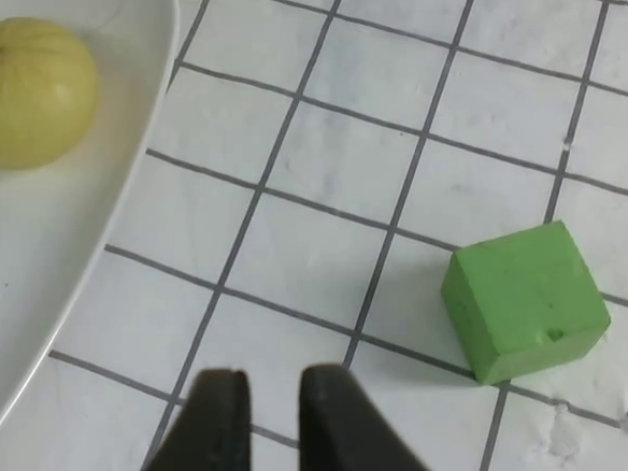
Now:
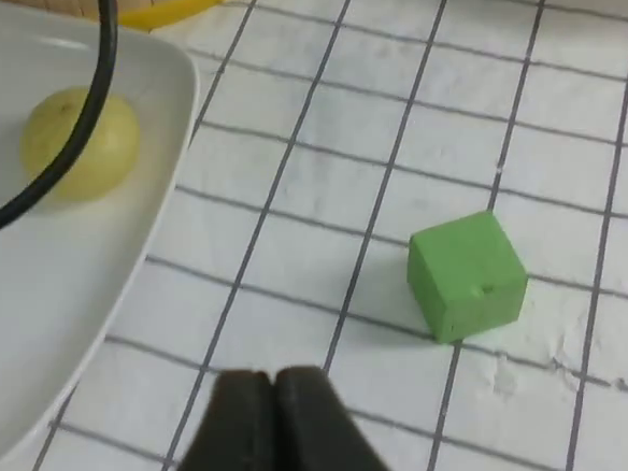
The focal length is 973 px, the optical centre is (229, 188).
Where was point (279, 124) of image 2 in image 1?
[281, 70]
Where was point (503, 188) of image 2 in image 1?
[571, 173]
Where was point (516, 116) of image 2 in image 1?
[591, 74]
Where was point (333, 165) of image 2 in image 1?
[350, 129]
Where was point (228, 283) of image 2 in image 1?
[209, 285]
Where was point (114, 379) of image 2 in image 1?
[56, 409]
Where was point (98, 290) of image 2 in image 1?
[38, 294]
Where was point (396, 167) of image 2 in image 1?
[432, 137]
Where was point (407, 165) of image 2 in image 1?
[446, 134]
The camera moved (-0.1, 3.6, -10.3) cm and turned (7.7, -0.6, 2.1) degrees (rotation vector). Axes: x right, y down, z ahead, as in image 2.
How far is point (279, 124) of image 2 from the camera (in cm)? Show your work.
Same point in image 1: (281, 70)
Lens distortion: small
Without the rotation = (281, 70) rotated by (-7.7, 0.6, -2.1) degrees = (289, 199)
Shift in y = 199 - 124 = 75 px
Pixels from centre = 199 - 188 = 11 px
Depth = (focal length * move down - pixels from centre * move ahead) / shift = (973 * 3.6 - 11 * (-10.3)) / 75 = (3502.8 - (-113.3)) / 75 = 3616.1 / 75 = 48.2 cm
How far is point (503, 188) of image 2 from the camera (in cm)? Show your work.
Same point in image 1: (571, 173)
Lens distortion: small
Without the rotation = (571, 173) rotated by (-7.7, 0.6, -2.1) degrees = (586, 292)
Shift in y = 292 - 188 = 104 px
Pixels from centre = 292 - 188 = 104 px
Depth = (focal length * move down - pixels from centre * move ahead) / shift = (973 * 3.6 - 104 * (-10.3)) / 104 = (3502.8 - (-1071.2)) / 104 = 4574 / 104 = 44.0 cm
